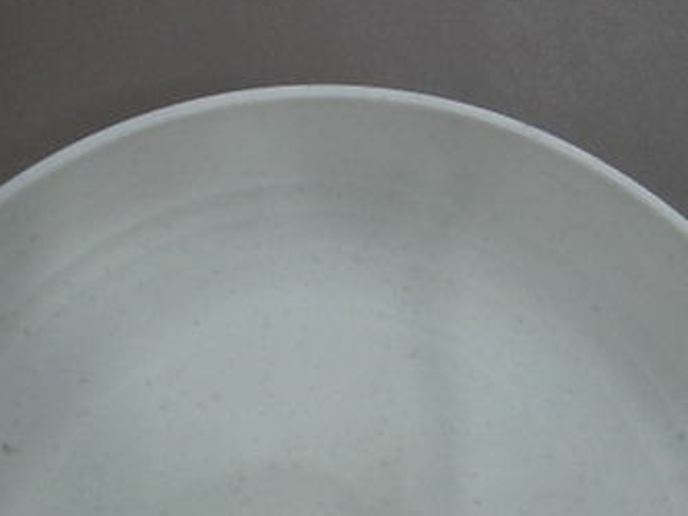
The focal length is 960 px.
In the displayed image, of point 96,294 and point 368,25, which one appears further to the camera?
point 368,25

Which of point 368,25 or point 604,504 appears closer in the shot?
point 604,504

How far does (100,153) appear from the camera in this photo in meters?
0.174

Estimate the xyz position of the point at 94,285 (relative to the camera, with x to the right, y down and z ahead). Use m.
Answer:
(-0.048, 0.005, 0.181)

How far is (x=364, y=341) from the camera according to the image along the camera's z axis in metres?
0.195

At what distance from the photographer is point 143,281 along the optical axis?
185 mm

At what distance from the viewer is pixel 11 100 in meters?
0.205

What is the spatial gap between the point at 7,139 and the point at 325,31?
0.075 metres

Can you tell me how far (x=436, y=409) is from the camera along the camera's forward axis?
0.194 meters

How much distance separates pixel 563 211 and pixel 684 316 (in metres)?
0.031

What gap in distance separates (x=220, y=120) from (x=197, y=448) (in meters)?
0.063

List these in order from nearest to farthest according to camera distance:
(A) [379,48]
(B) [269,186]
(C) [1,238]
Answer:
(C) [1,238], (B) [269,186], (A) [379,48]

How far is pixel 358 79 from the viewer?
218mm

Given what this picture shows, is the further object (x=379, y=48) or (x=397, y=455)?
(x=379, y=48)

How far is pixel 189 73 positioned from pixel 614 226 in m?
0.097

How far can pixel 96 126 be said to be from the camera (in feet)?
0.676

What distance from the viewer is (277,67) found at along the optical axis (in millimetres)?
216

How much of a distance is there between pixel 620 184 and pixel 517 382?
0.044m

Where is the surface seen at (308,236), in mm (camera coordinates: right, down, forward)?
(-7, -4, 195)

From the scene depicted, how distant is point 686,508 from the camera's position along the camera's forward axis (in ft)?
0.629

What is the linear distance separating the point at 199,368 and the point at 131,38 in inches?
3.07

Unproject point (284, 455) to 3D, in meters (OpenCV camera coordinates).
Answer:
(-0.012, 0.038, 0.187)

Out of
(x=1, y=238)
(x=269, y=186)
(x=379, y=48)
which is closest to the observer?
(x=1, y=238)
